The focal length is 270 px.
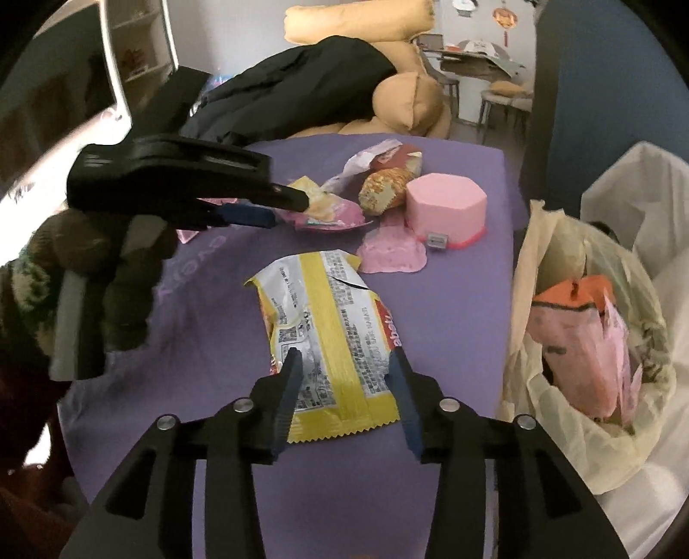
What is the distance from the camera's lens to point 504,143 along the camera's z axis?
5.747ft

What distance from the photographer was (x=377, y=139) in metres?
0.384

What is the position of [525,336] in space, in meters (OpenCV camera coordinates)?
(0.110, 0.029, 0.134)

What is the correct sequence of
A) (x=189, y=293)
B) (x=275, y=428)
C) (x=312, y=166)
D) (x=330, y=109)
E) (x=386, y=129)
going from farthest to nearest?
1. (x=330, y=109)
2. (x=386, y=129)
3. (x=312, y=166)
4. (x=189, y=293)
5. (x=275, y=428)

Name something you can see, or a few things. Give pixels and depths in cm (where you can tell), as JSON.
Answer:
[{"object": "pink box", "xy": [448, 211], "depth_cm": 16.5}, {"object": "purple mat", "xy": [172, 365], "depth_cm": 15.0}, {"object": "flat pink wrapper", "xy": [392, 254], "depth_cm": 18.6}, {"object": "lined trash bag", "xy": [581, 344]}]

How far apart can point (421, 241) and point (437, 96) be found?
47.7cm

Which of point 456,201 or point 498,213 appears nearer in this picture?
point 456,201

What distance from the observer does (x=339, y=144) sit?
39.6 cm

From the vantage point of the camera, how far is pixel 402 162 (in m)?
0.210

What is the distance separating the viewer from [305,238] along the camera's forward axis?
22.0cm

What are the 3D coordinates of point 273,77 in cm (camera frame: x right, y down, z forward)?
(-22.9, -68.3, 63.1)

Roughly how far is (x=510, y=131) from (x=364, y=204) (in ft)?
9.604

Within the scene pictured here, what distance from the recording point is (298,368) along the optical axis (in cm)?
11.1

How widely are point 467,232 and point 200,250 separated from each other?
24.5cm

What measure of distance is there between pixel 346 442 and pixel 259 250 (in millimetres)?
168

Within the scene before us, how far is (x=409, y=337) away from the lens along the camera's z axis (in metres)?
0.142

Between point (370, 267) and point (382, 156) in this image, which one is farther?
point (382, 156)

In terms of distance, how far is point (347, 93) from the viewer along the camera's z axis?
552 millimetres
